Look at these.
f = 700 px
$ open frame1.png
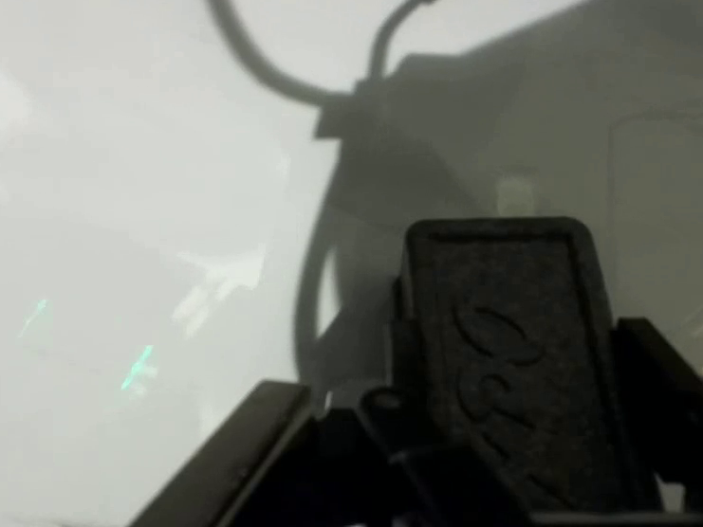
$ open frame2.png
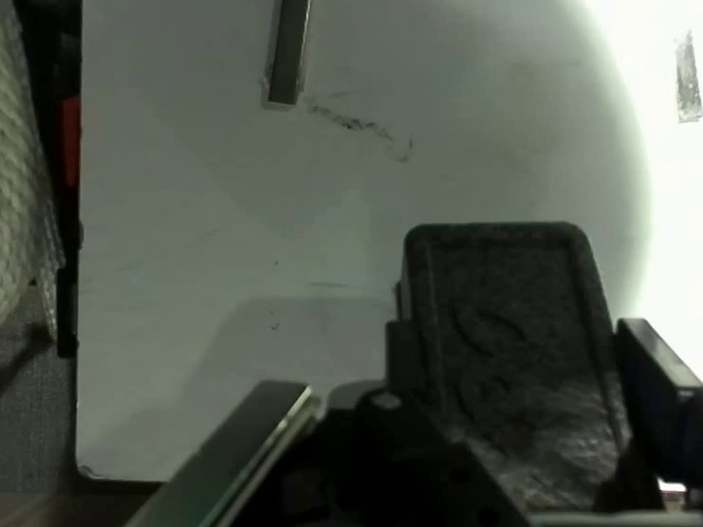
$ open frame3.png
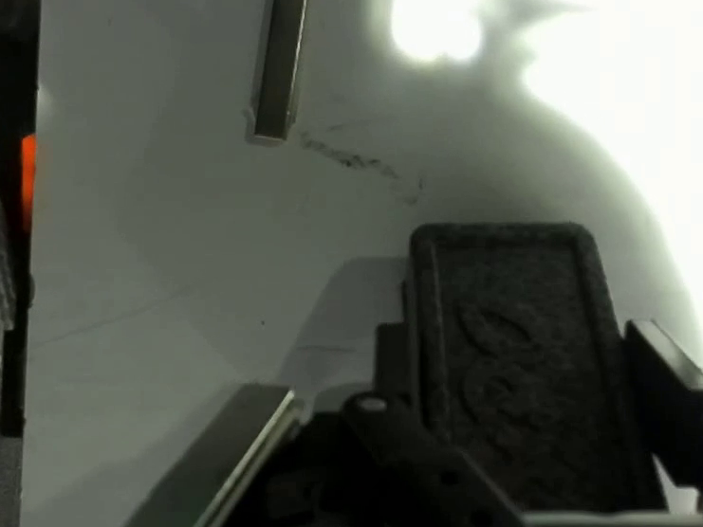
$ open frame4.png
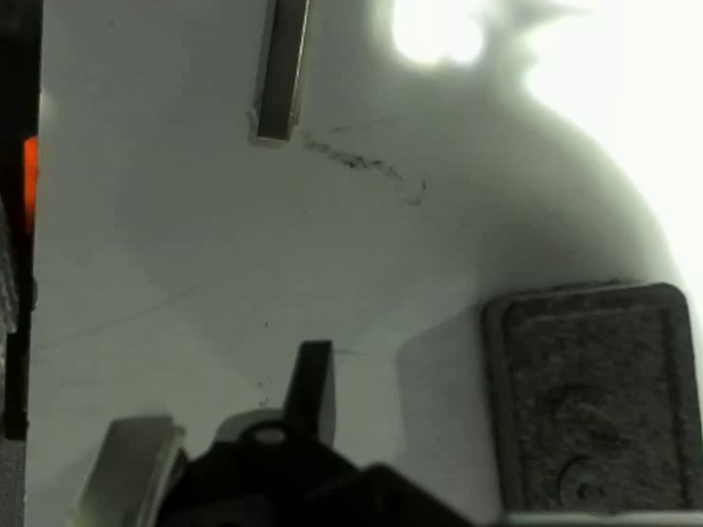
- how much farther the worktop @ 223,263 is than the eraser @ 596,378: 0.04 m.
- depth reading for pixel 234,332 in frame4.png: 0.21 m.
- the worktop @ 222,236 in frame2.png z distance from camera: 0.25 m.
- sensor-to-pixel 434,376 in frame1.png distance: 0.15 m.
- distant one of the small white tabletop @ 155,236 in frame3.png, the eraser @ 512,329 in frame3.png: The small white tabletop.
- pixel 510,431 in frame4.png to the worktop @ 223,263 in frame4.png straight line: 0.10 m.
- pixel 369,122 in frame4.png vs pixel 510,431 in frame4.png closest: Pixel 510,431 in frame4.png.
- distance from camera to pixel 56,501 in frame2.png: 1.14 m.
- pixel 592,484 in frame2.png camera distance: 0.14 m.
